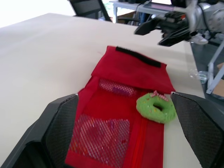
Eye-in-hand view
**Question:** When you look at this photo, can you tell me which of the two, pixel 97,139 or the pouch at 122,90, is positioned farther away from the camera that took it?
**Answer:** The farther one is the pouch at 122,90.

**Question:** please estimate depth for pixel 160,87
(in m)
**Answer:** It's roughly 0.271 m from the lens.

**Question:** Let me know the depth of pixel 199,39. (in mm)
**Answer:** 305 mm from the camera.

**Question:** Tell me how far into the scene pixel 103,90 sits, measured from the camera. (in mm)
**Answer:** 290 mm, roughly.

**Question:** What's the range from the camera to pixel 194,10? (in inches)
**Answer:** Roughly 11.1 in from the viewpoint.

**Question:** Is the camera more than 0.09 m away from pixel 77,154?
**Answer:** Yes.

